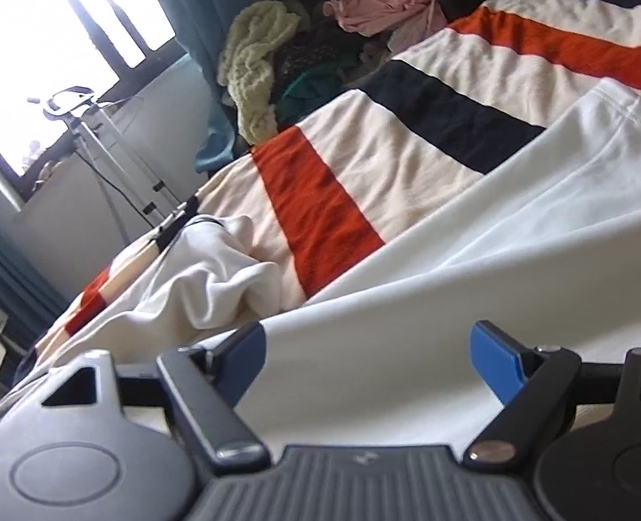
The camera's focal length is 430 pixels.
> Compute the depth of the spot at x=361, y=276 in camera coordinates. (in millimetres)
about 367 mm
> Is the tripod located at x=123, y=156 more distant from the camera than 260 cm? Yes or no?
no
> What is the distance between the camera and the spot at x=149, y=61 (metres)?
about 1.693 m
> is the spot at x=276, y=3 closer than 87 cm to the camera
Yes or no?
no
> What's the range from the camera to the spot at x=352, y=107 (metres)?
about 0.653 m
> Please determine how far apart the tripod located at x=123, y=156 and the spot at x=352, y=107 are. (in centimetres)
about 134.0 cm
